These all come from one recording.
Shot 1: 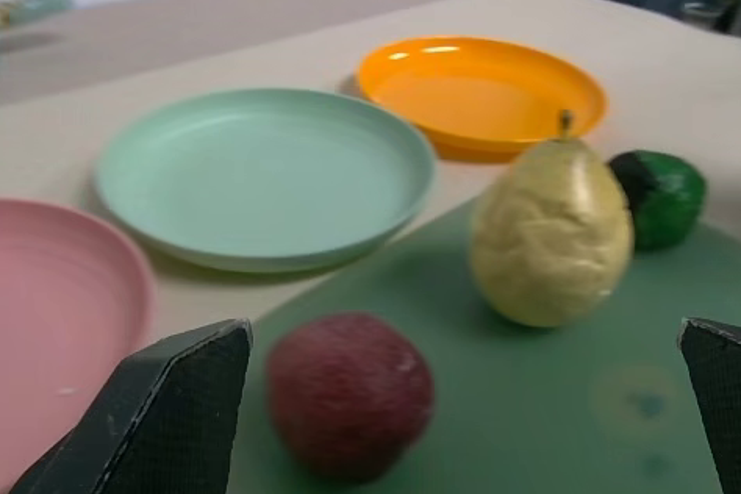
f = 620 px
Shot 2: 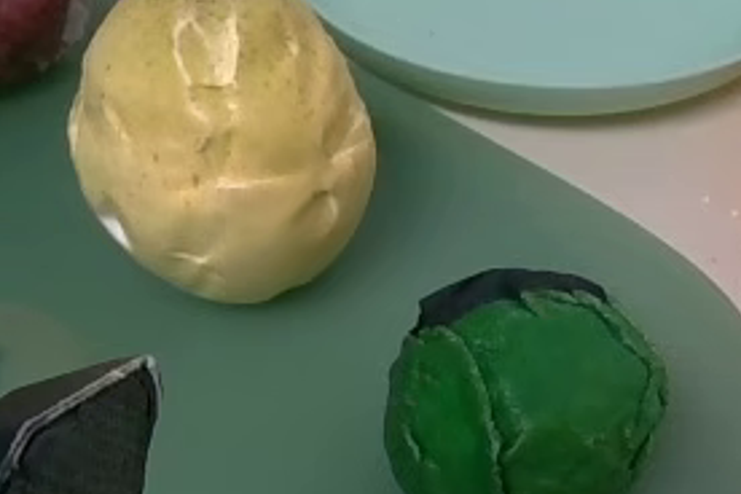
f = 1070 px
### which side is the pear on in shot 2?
left

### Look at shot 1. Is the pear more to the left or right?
right

